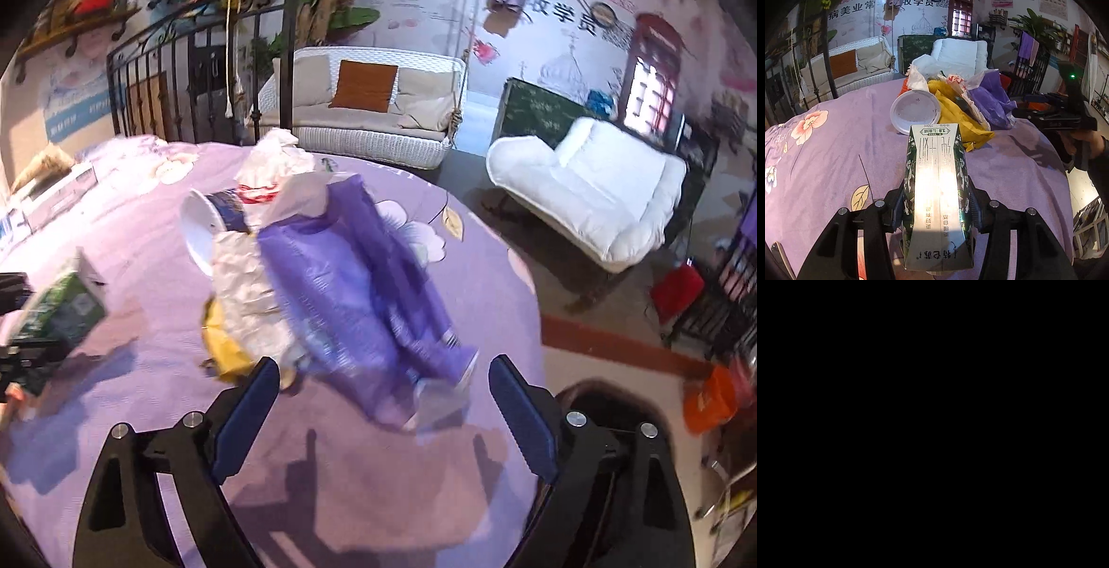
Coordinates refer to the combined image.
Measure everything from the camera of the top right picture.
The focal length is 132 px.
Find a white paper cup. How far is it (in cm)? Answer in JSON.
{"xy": [915, 111], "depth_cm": 25.7}
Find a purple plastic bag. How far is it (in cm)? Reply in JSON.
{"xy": [993, 101], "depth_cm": 24.8}
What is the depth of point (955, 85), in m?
0.234
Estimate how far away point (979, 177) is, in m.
0.189
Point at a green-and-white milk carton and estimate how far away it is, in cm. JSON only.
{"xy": [937, 185], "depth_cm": 9.2}
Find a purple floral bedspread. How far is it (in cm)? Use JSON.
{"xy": [829, 151], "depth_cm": 20.1}
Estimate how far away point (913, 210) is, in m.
0.083
